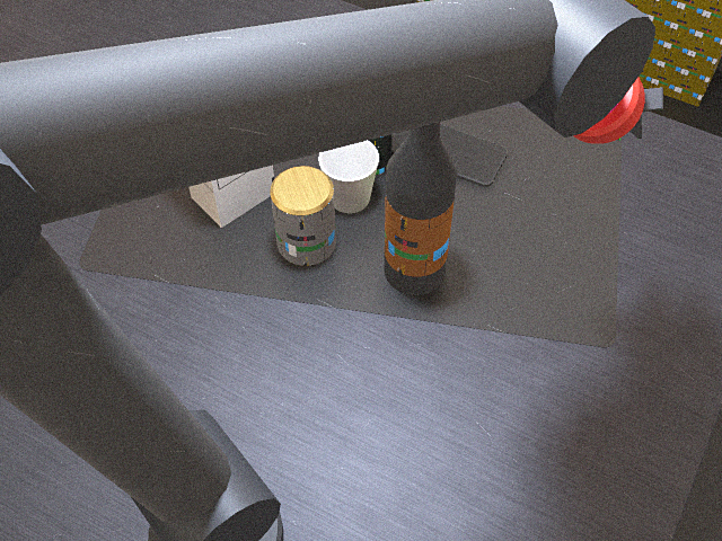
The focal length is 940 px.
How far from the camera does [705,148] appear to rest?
127.0 centimetres

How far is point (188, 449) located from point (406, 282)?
0.463m

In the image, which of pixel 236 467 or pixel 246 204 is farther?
pixel 246 204

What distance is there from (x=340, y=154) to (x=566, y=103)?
0.560 metres

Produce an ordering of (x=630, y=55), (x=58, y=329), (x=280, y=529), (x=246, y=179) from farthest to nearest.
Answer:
(x=246, y=179)
(x=280, y=529)
(x=630, y=55)
(x=58, y=329)

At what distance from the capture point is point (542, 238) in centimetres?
118.5

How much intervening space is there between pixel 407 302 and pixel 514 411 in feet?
0.608

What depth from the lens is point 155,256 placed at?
3.851 feet

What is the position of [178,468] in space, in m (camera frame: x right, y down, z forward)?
(-0.137, 0.149, 0.709)

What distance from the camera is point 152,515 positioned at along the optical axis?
2.700 feet

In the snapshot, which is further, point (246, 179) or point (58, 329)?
point (246, 179)

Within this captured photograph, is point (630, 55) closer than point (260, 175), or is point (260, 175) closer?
point (630, 55)

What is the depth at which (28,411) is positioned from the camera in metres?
0.568

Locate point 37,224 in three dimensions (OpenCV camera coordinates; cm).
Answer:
(-14.3, -2.0, 41.7)

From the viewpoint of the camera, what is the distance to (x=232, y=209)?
1.188 meters

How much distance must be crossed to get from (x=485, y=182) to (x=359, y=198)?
173mm

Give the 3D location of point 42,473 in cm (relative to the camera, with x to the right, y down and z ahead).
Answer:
(-34.3, 21.9, 101.3)

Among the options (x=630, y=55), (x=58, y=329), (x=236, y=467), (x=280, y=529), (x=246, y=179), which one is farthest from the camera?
(x=246, y=179)

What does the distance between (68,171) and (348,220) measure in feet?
2.561

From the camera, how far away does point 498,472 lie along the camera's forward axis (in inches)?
39.78

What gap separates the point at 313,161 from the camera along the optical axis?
1260 millimetres

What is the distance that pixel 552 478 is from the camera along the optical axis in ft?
3.302

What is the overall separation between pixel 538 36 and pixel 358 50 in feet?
0.521
